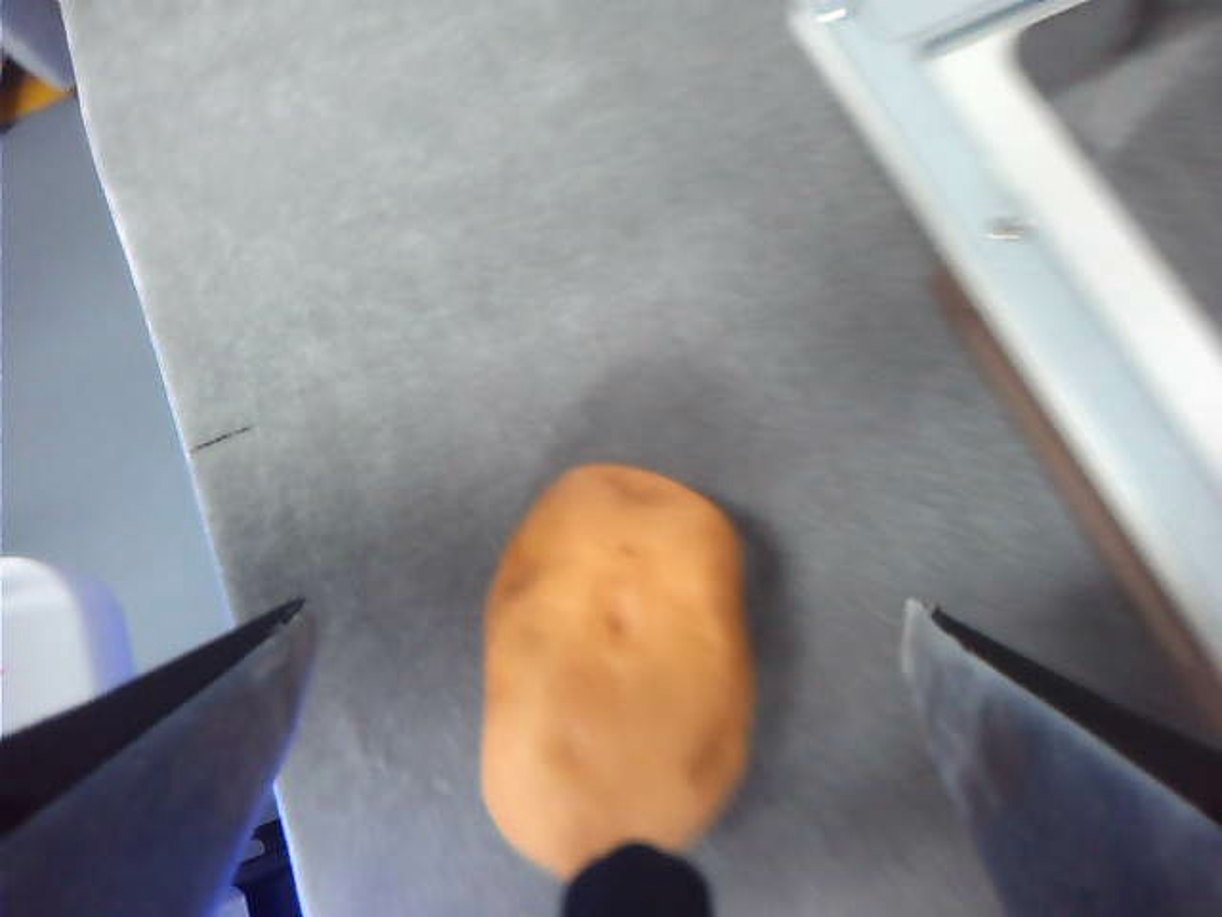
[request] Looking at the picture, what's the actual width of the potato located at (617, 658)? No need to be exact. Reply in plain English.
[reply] About 59 mm.
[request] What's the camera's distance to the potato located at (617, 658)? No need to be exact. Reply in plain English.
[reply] It's about 178 mm away.
